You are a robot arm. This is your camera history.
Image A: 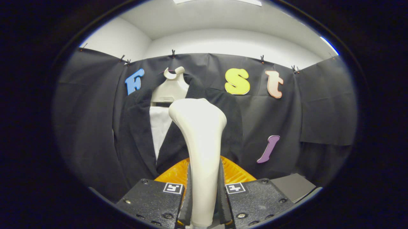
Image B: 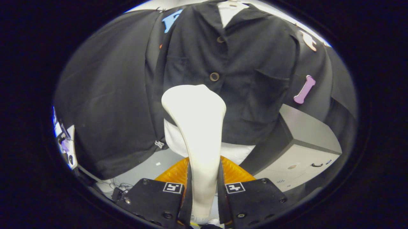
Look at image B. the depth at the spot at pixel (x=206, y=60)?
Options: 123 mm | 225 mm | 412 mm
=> 225 mm
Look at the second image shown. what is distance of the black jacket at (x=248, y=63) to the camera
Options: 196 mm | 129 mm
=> 196 mm
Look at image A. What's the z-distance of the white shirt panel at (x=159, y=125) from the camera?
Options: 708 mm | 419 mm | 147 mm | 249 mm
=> 249 mm
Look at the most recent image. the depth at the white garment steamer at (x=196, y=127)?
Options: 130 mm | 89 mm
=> 130 mm
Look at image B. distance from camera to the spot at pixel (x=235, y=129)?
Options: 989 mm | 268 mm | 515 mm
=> 268 mm
